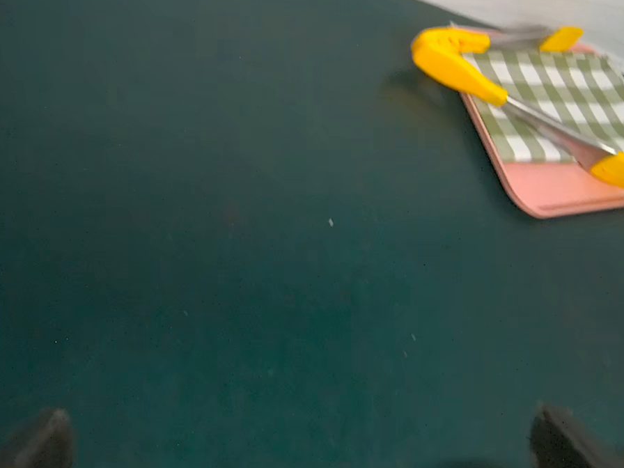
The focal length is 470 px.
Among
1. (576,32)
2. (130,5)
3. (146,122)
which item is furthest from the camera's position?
(576,32)

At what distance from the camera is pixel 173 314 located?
275mm

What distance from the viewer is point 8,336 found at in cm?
23.7

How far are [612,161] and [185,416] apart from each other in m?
0.461

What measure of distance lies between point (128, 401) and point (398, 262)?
0.204m

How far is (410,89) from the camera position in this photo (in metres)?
0.453

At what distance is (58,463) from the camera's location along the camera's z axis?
96mm

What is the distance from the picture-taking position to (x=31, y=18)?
0.308 m

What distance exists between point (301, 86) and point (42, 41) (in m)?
0.196

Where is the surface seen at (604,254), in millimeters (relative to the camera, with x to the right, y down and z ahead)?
(291, 17, 478)

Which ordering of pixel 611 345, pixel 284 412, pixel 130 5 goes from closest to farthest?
pixel 284 412 → pixel 130 5 → pixel 611 345

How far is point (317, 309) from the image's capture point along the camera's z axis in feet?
1.038

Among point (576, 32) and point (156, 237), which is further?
point (576, 32)

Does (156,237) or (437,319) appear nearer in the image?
(156,237)

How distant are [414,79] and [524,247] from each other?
0.183m

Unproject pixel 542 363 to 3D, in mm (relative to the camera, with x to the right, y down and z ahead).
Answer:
(179, 92, 382)

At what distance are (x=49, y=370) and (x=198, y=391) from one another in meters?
0.076

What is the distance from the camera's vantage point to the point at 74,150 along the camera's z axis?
287mm

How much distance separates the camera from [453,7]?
0.551m

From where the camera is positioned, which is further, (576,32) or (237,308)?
(576,32)

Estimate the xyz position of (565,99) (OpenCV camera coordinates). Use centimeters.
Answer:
(29.6, -14.8, 54.0)

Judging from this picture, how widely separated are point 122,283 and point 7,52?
16.7 centimetres

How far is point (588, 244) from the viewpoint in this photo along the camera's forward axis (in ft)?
1.555
